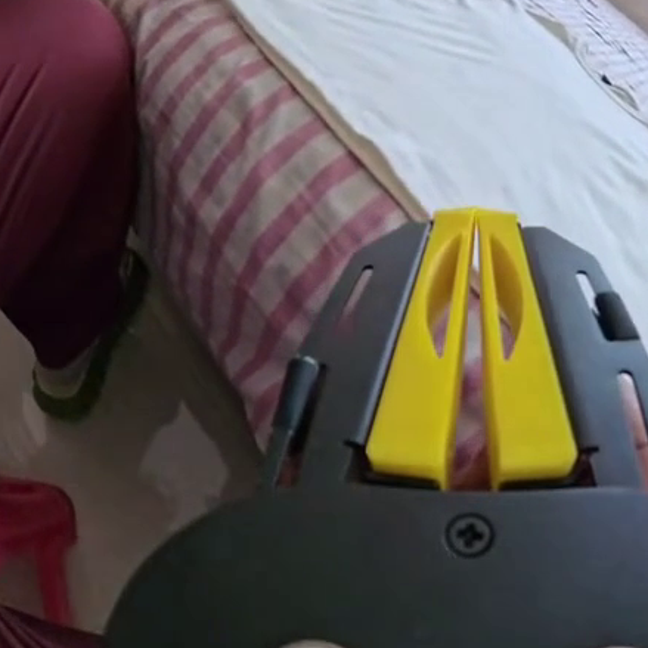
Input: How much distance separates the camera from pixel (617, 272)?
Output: Close to 28.7 centimeters.
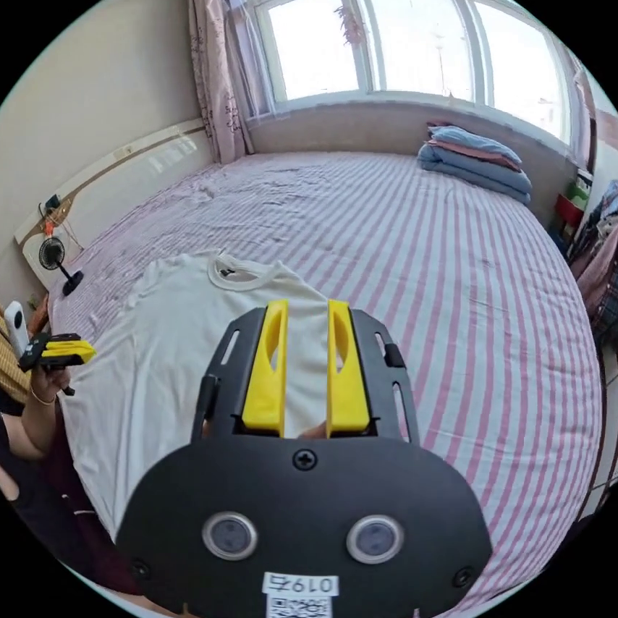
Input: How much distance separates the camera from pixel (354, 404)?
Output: Close to 6.5 centimeters.
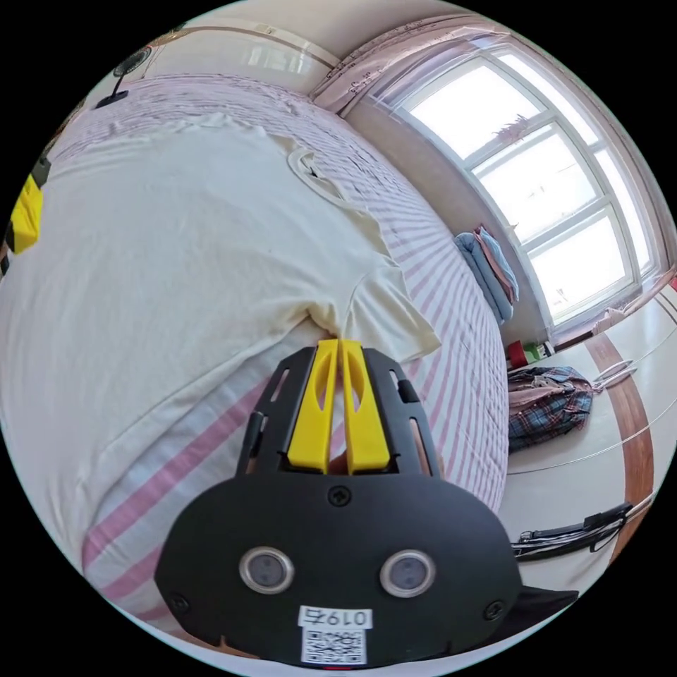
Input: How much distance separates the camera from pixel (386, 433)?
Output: Close to 6.7 centimeters.
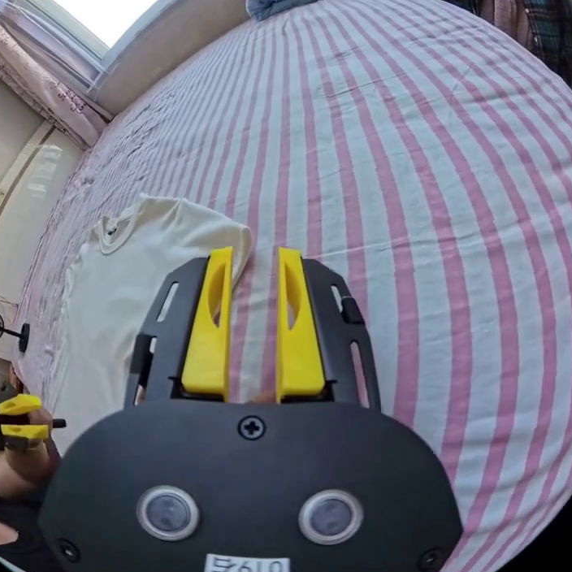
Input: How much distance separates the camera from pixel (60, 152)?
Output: Close to 108.3 centimeters.
